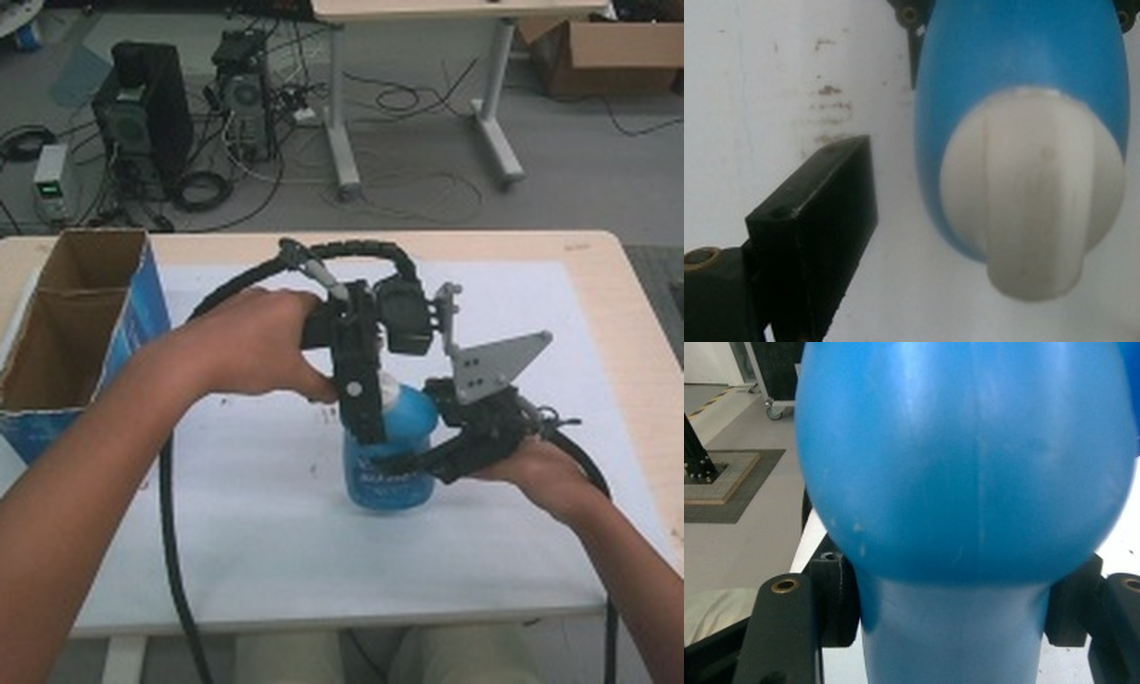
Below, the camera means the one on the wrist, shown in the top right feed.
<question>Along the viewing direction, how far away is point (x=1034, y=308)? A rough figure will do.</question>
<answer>The camera is 310 mm from point (x=1034, y=308).</answer>
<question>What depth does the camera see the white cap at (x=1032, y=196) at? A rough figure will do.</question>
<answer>About 71 mm.</answer>
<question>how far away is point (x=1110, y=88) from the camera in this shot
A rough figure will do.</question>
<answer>Its depth is about 87 mm.</answer>
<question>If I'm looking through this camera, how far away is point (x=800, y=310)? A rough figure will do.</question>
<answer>77 mm, roughly.</answer>
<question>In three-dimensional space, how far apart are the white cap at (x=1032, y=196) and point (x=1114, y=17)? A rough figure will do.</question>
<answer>It comes to 56 mm.</answer>
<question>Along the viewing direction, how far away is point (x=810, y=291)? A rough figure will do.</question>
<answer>Depth: 76 mm.</answer>
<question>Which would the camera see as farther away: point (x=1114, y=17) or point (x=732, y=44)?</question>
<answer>Point (x=732, y=44) is more distant.</answer>
